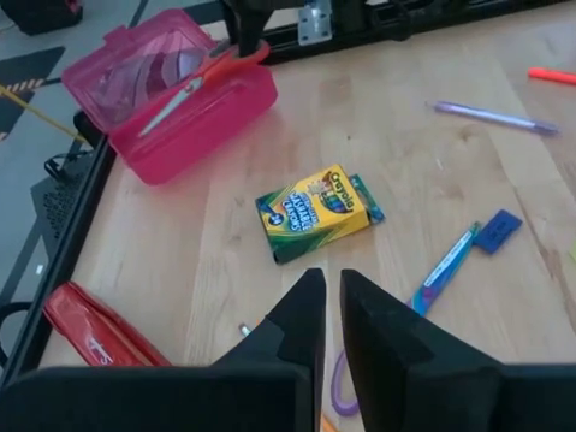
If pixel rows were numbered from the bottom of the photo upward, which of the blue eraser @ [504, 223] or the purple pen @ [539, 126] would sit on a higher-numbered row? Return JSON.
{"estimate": "the purple pen"}
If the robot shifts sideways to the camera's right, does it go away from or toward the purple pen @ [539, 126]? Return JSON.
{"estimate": "toward"}
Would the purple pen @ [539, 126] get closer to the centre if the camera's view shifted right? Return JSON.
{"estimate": "yes"}
